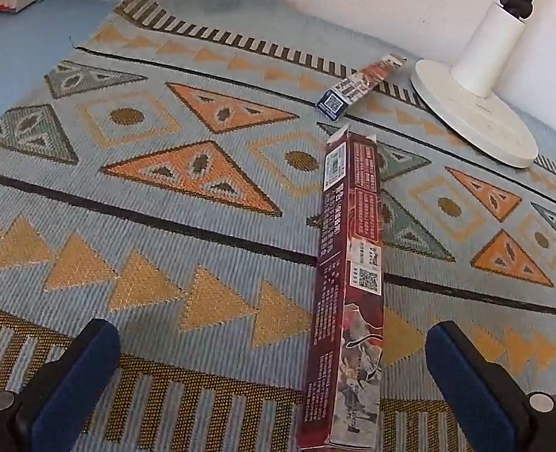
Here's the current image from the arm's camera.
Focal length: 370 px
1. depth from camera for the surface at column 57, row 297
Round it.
11 centimeters
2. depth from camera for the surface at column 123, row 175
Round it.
16 centimeters
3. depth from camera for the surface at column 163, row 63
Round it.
23 centimeters
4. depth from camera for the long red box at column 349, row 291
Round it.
13 centimeters
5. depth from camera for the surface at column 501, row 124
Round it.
31 centimeters
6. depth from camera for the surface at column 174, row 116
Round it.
19 centimeters
